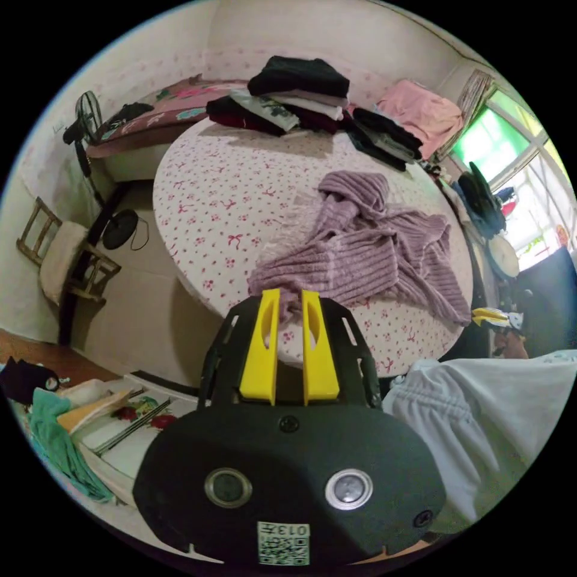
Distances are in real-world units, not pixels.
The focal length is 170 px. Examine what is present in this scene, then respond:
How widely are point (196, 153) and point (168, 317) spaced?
105.4 centimetres

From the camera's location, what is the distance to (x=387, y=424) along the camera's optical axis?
1.68 inches

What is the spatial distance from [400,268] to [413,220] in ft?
0.680

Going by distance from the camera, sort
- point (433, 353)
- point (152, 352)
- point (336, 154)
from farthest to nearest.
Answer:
point (152, 352) > point (336, 154) > point (433, 353)

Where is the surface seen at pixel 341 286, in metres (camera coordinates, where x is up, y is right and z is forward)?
(0.012, 0.091, 0.293)

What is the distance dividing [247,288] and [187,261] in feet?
0.403

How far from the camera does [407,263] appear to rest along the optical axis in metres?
0.360

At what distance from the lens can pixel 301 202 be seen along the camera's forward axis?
0.356 metres

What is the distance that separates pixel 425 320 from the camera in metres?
0.347

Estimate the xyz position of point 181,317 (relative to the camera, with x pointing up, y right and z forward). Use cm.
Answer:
(-16.7, -76.1, 103.0)

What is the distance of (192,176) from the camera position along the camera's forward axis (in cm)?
32.3

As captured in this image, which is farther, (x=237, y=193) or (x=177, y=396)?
(x=177, y=396)

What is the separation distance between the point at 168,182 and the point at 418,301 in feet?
2.289

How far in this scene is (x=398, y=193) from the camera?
1.607 ft

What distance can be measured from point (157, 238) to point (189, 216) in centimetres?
126.2

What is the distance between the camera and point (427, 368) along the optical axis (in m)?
0.288

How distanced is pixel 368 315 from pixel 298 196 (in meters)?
0.306

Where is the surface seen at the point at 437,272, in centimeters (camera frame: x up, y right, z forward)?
(6.4, 44.4, 39.5)

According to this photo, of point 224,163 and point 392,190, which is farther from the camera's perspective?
point 392,190

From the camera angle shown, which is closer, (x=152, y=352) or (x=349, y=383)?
(x=349, y=383)

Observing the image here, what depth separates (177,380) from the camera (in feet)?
2.951

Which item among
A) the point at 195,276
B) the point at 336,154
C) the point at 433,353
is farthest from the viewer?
the point at 336,154

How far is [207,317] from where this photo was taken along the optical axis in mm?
1068
